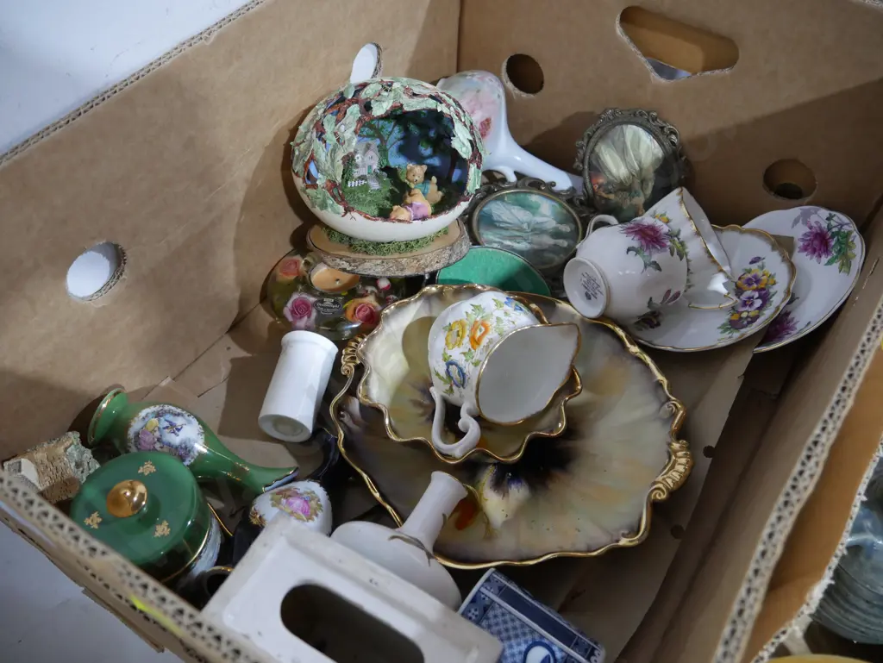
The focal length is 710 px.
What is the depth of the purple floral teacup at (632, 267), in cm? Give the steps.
Edge pixels: (563, 270), (687, 270)
Physical span ~ 9.4 cm
Span in the image = 687 - 563 = 124 px
Depth = focal length * physical span / span in the image = 710 * 9.4 / 124 = 53.8 cm
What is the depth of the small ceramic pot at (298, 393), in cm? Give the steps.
Edge pixels: (313, 332), (280, 440)
Physical span ~ 8.0 cm
Span in the image = sqrt((313 - 280)**2 + (440 - 332)**2) = 113 px
Depth = focal length * physical span / span in the image = 710 * 8.0 / 113 = 50.3 cm
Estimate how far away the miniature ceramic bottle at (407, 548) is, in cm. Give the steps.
Edge pixels: (335, 529), (461, 604)
Physical span ~ 8.8 cm
Span in the image = sqrt((461 - 335)**2 + (604 - 529)**2) = 147 px
Depth = focal length * physical span / span in the image = 710 * 8.8 / 147 = 42.5 cm
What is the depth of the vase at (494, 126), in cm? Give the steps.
Edge pixels: (458, 72), (556, 191)
Physical span ~ 14.1 cm
Span in the image = sqrt((556 - 458)**2 + (191 - 72)**2) = 154 px
Depth = focal length * physical span / span in the image = 710 * 14.1 / 154 = 65.0 cm
